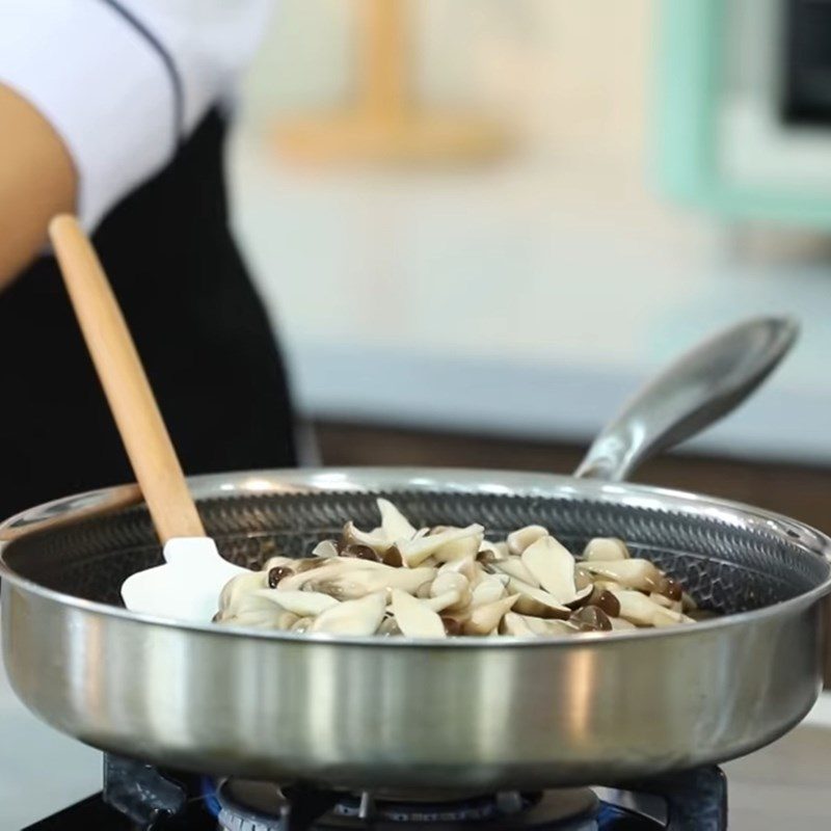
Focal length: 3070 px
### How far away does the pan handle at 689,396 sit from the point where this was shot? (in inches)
55.7 inches

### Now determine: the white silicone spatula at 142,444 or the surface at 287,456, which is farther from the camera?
the surface at 287,456

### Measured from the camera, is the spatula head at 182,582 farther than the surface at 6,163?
no

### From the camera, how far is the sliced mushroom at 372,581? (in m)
1.138 metres

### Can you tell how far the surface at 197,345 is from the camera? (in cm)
184.8 centimetres

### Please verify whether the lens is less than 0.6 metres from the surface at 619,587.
no

